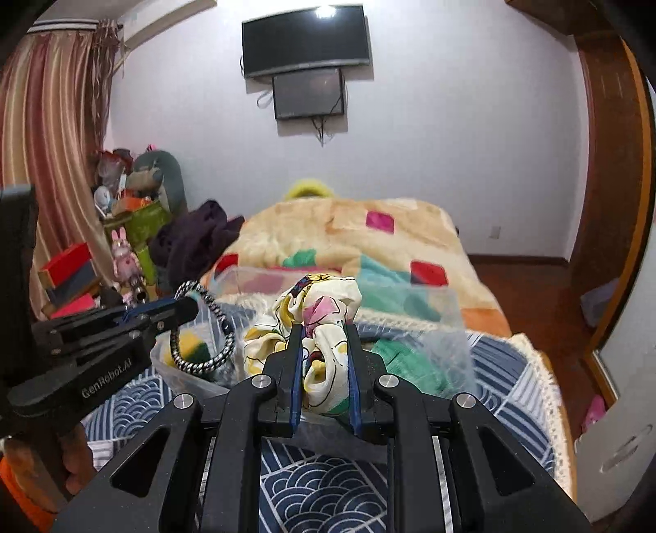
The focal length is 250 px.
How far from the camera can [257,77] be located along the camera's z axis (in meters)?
1.14

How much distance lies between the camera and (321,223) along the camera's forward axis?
715 millimetres

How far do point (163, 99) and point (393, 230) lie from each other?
1.78m

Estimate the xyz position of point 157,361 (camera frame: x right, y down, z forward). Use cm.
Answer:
(-12.8, 6.9, 16.0)

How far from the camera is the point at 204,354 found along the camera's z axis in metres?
0.19

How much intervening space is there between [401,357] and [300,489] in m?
0.13

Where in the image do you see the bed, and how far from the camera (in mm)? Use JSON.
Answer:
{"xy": [513, 394], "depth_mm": 167}

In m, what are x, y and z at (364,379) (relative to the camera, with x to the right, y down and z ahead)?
(0.015, 0.038, 0.083)

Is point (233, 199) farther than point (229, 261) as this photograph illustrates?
Yes

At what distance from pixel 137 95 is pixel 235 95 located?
0.90 meters

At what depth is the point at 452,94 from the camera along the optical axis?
3.416 ft

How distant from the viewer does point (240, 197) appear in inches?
60.76

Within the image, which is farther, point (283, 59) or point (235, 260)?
point (283, 59)

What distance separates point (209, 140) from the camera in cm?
135.9

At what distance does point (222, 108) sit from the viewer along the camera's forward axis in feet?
4.09

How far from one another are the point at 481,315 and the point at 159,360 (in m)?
0.48

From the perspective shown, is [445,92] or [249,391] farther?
[445,92]

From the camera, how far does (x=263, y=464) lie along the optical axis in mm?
153
